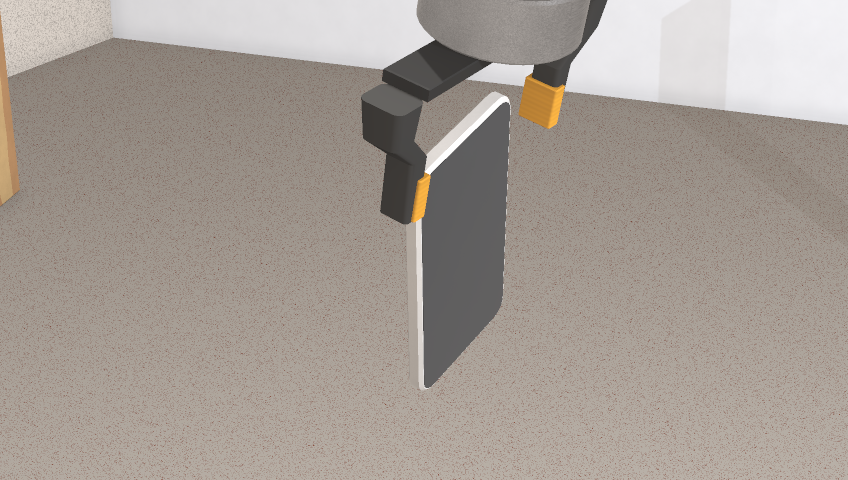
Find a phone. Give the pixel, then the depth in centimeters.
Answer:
(458,241), 70.1 centimeters

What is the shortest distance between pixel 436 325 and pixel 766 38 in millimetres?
2839

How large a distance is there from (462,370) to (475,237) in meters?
1.63

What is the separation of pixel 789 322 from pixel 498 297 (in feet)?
5.87

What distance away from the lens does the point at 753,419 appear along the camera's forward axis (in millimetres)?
2183

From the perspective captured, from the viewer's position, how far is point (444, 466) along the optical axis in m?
2.07

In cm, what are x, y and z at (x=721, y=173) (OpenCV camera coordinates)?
(57.6, -12.9, 313.0)

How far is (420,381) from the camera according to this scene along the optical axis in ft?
2.42

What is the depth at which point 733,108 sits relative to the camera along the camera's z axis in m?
3.51

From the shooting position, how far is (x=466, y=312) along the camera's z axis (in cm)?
74.4

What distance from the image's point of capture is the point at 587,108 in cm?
354.9

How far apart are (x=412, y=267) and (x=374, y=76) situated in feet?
10.37

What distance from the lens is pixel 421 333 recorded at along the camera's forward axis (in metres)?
0.71

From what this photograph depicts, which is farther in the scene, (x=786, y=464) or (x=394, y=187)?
(x=786, y=464)

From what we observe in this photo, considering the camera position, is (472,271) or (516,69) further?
(516,69)

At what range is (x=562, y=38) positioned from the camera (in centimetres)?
62.6

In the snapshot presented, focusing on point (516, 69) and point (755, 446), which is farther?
point (516, 69)

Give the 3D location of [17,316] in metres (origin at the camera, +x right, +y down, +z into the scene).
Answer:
(-0.637, 0.120, 2.536)
